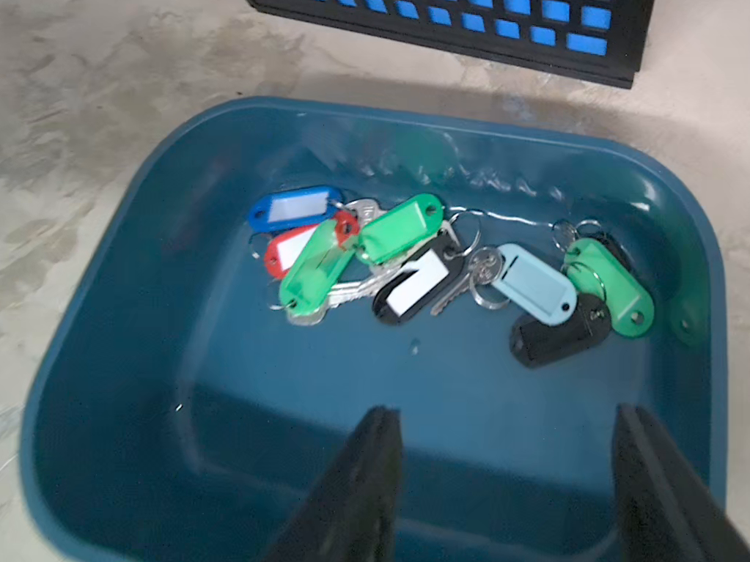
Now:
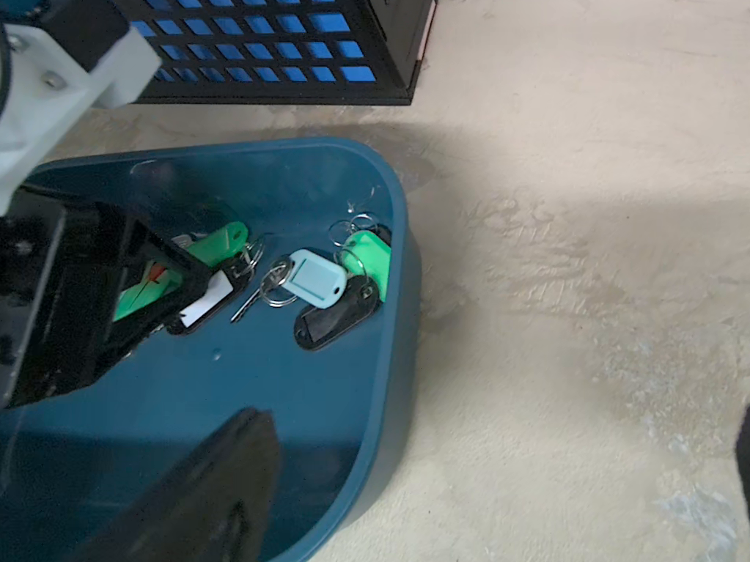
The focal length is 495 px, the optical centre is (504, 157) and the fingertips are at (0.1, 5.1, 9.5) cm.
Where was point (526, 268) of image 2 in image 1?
out of view
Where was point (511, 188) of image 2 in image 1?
out of view
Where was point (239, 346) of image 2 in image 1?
[444, 345]
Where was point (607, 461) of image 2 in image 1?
out of view
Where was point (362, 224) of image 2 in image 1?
[587, 230]
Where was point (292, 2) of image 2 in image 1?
out of view
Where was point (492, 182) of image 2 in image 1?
[736, 208]
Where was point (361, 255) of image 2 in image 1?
[599, 272]
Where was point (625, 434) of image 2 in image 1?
out of view
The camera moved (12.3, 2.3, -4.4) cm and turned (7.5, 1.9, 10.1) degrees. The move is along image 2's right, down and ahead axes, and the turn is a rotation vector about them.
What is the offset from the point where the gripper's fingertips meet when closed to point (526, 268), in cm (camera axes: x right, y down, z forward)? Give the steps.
Same point in image 1: out of view, so can't triangulate
Depth: about 26.6 cm
Right of the camera: about 1.2 cm
Down from the camera: about 5.6 cm
From the fingertips = (right, down, depth) - fingertips = (1.2, 5.6, 26.6) - (0.1, 5.1, 9.5) = (1.1, 0.5, 17.1) cm
Between the fingers? no
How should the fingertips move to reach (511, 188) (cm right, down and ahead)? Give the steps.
Same point in image 1: out of view, so can't triangulate
Depth: about 29.2 cm
Right of the camera = (x - centre x) * depth / focal length = (511 - 504) * 29.2 / 495 = 0.4 cm
Down from the camera = (y - centre y) * depth / focal length = (188 - 157) * 29.2 / 495 = 1.8 cm
From the fingertips = (right, down, depth) - fingertips = (0.4, 1.8, 29.2) - (0.1, 5.1, 9.5) = (0.3, -3.3, 19.7) cm
Between the fingers? no
